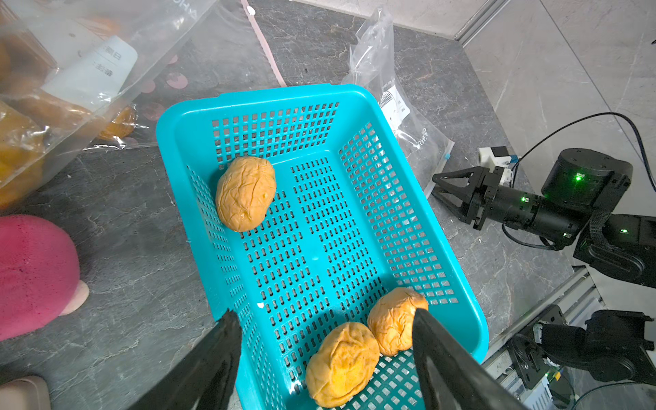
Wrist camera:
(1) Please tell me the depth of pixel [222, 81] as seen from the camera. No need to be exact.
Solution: 36 centimeters
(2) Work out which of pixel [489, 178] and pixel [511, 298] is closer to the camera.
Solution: pixel [489, 178]
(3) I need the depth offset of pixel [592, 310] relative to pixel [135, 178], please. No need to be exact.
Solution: 29 centimeters
